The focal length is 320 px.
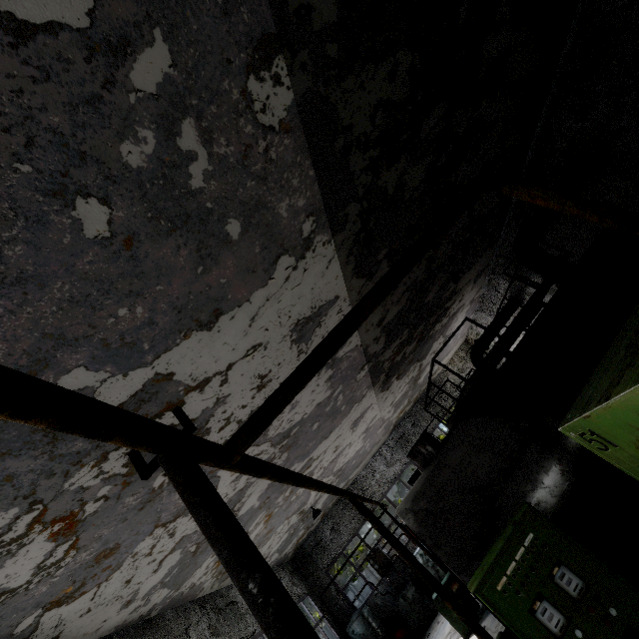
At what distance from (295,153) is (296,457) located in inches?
351

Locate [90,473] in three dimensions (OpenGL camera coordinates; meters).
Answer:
(-3.18, -2.14, -4.44)

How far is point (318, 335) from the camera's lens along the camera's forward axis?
7055 mm

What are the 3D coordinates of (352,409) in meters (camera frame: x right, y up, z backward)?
(1.25, -3.37, -11.91)

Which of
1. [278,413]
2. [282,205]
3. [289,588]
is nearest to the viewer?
[278,413]

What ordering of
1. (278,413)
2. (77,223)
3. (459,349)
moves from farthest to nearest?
(459,349), (77,223), (278,413)

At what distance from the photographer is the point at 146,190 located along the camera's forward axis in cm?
310

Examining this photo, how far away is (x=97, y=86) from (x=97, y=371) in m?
2.85

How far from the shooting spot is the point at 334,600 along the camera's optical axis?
17359mm

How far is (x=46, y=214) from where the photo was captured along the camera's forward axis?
2652 millimetres

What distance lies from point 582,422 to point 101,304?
4488mm

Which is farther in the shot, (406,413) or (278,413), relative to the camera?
(406,413)

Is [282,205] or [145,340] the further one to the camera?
[282,205]

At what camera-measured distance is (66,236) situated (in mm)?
2828

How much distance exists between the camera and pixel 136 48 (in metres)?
2.52

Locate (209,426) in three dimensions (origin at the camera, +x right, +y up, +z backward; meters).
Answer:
(-2.03, -1.98, -5.89)

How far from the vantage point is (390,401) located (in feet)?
52.2

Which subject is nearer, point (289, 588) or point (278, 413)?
point (278, 413)

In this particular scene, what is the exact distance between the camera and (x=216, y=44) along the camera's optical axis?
9.47 feet

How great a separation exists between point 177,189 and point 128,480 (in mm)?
4564

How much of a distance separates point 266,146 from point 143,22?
4.95ft

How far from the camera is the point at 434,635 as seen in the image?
544 inches

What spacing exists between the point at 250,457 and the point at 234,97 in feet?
11.1
